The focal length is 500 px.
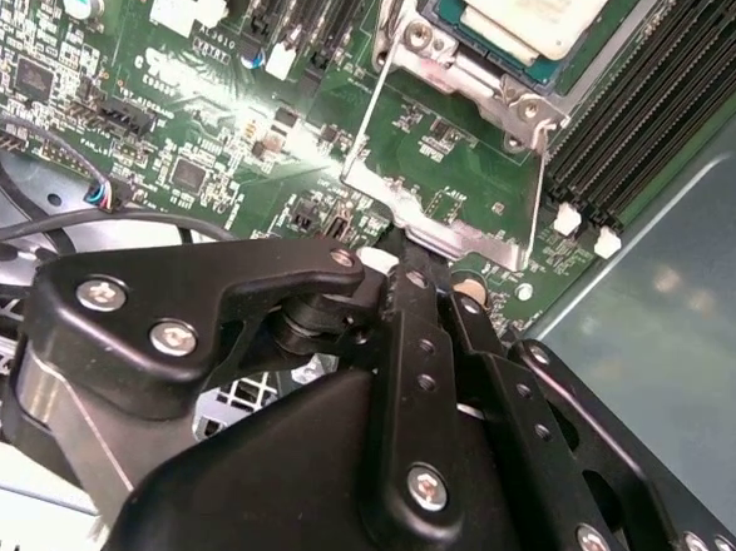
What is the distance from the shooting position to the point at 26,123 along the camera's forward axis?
179 mm

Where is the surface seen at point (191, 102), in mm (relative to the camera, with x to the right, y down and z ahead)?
(-63, -62, 177)

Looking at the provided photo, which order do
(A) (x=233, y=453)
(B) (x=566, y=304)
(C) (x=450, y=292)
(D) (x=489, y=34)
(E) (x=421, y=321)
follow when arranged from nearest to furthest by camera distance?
(A) (x=233, y=453), (E) (x=421, y=321), (C) (x=450, y=292), (D) (x=489, y=34), (B) (x=566, y=304)

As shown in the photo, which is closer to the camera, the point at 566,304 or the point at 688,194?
the point at 688,194

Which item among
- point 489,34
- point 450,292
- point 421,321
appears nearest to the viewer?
point 421,321

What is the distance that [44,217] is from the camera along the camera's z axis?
193 mm

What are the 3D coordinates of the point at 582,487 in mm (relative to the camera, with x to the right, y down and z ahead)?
(33, 33, 75)

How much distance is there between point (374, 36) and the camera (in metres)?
0.163

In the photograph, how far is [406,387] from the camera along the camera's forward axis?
7.9cm

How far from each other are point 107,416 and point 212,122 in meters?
0.138

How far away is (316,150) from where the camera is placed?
18.6cm

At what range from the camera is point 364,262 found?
0.451ft

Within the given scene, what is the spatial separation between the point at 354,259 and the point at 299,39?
0.266 ft

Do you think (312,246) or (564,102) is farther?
(564,102)

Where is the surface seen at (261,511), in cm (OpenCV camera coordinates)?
(-1.2, 2.7, 5.7)

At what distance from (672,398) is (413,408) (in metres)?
0.122

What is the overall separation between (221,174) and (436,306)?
11.0cm

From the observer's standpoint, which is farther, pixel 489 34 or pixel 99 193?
pixel 99 193

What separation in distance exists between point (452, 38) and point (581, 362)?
13.1cm

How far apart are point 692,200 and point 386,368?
15.6cm

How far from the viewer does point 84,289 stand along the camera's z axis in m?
0.070

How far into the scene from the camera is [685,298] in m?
0.164

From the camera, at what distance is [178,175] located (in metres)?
0.192
